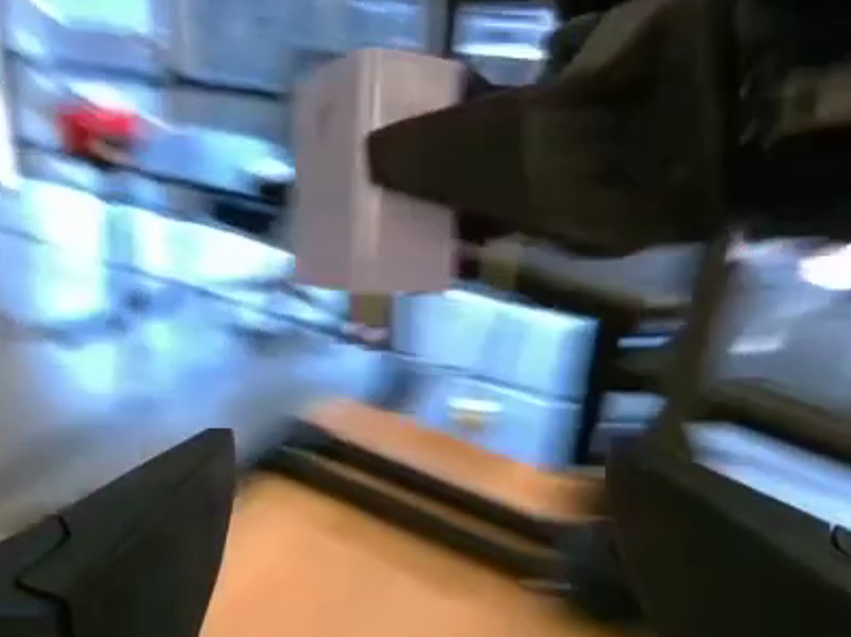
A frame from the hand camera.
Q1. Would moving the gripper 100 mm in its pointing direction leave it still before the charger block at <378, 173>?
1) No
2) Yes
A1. 1) No

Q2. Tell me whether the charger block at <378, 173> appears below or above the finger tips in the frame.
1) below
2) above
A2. 2) above

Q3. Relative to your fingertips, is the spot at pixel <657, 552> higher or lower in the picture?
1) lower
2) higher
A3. 1) lower

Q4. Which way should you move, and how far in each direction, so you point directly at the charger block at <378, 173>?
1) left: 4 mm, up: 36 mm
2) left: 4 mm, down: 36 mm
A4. 1) left: 4 mm, up: 36 mm

